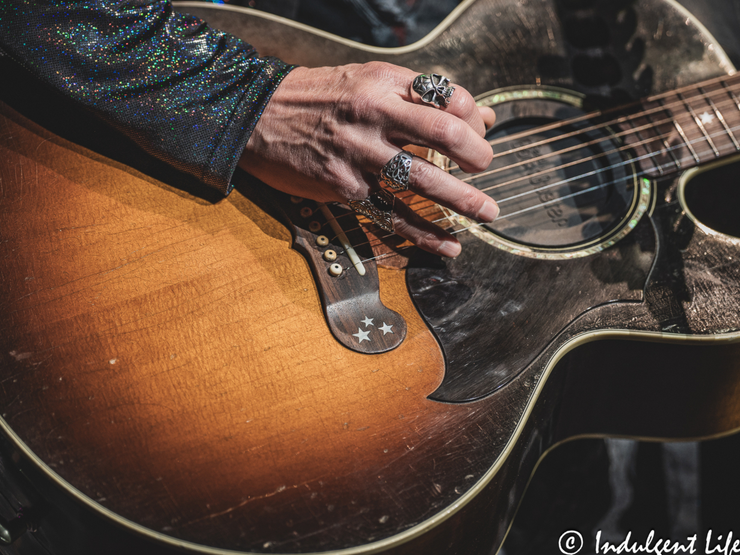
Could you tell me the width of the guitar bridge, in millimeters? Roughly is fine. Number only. 40
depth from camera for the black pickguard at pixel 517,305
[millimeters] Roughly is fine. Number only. 409
